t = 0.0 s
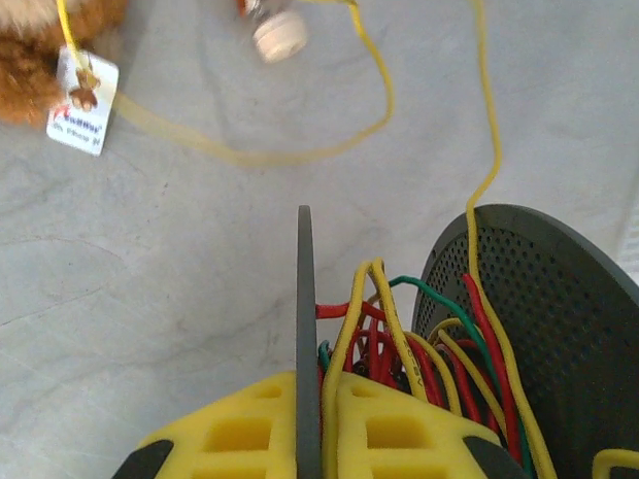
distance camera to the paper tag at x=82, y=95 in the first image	0.23 meters
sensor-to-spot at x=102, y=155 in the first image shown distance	0.24 meters
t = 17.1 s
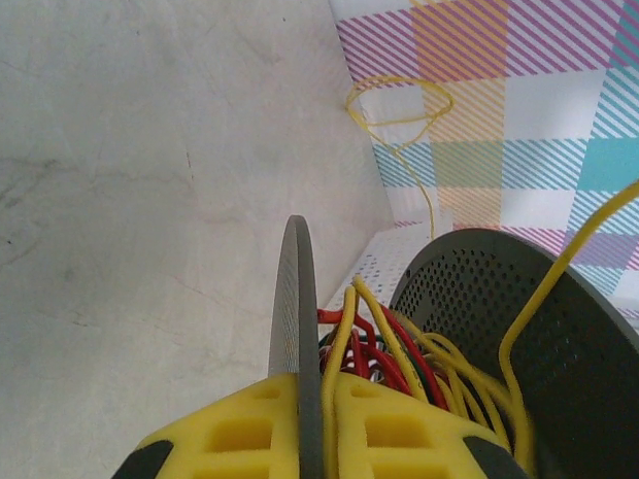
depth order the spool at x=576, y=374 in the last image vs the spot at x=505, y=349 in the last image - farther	the spot at x=505, y=349 in the last image
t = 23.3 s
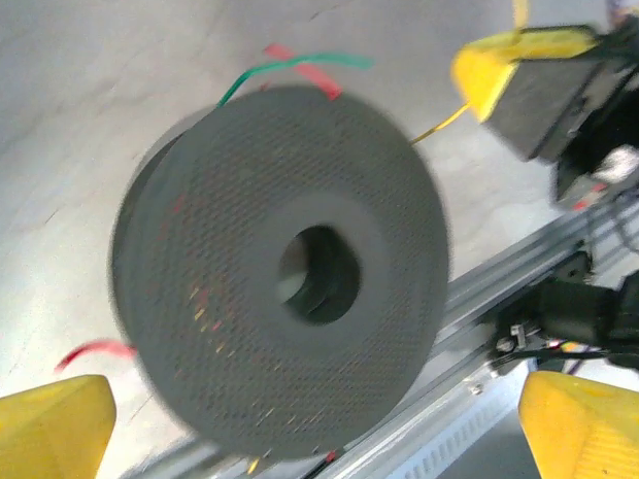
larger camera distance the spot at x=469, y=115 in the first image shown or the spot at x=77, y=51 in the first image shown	the spot at x=469, y=115 in the first image shown
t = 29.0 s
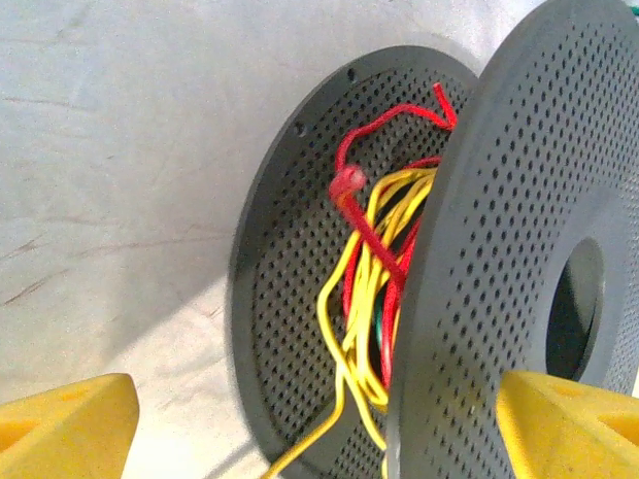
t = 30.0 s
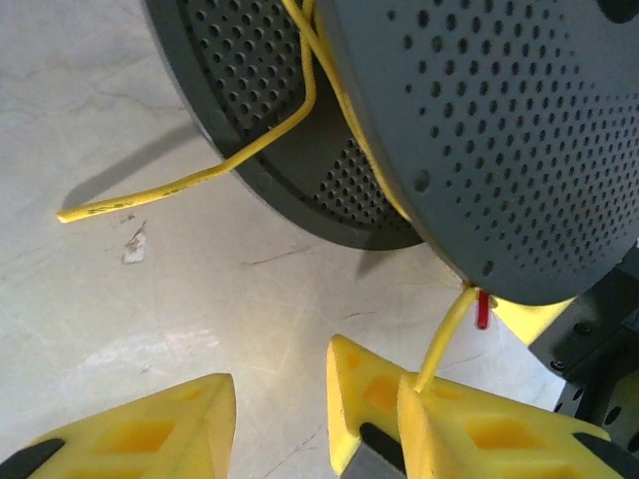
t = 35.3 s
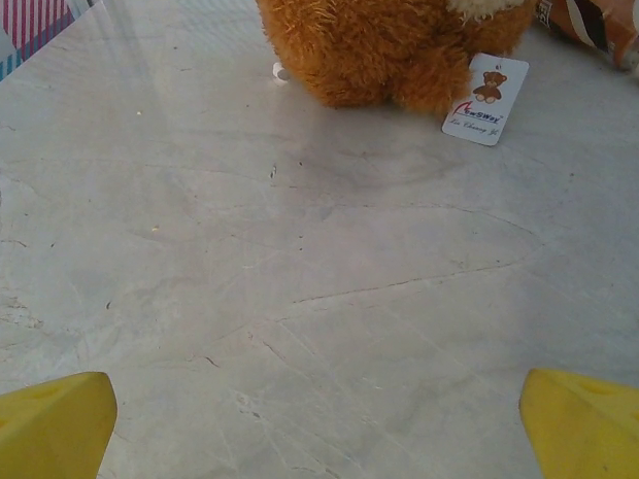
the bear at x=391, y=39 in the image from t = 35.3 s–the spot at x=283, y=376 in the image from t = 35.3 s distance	0.18 meters
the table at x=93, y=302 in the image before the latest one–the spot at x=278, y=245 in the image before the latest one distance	0.06 meters
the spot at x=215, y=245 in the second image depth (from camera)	0.29 meters
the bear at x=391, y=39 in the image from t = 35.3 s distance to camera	0.21 meters
